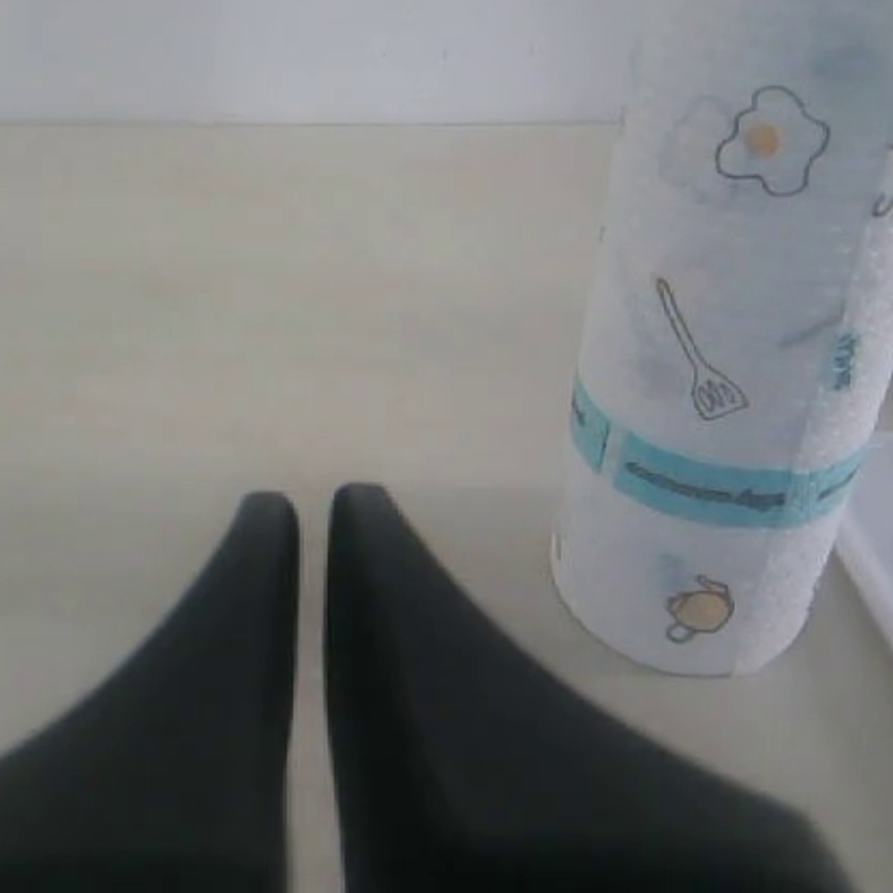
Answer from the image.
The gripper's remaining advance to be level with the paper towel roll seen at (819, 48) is 5.0 in.
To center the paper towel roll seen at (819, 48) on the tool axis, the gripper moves 4.1 in right and 1.9 in up.
